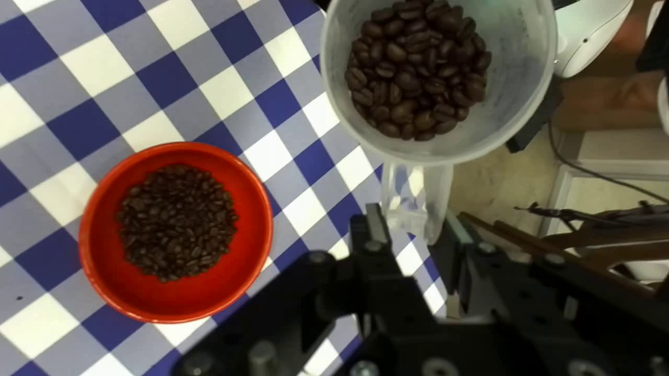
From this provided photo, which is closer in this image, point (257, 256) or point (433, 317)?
point (433, 317)

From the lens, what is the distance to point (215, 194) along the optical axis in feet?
1.265

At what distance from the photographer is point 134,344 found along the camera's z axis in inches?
14.57

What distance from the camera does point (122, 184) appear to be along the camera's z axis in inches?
13.07

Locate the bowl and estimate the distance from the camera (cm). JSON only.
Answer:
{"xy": [175, 310], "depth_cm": 34.8}

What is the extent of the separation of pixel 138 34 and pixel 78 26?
0.157ft

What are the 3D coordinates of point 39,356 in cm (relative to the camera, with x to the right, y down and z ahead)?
(-25.6, 14.8, 33.5)

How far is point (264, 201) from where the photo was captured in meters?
0.370

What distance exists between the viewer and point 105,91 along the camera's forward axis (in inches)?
13.86

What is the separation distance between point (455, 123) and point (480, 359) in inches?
4.84

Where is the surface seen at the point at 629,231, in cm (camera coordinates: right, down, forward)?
(90.3, 13.4, 117.3)

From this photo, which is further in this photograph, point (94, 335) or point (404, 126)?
point (94, 335)

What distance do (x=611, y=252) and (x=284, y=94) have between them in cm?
122.9

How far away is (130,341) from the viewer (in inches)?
14.50

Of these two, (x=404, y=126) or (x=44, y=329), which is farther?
(x=44, y=329)

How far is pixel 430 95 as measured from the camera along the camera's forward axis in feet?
0.596

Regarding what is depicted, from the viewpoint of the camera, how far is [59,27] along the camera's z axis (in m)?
0.334

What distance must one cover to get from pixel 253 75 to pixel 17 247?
26.5cm
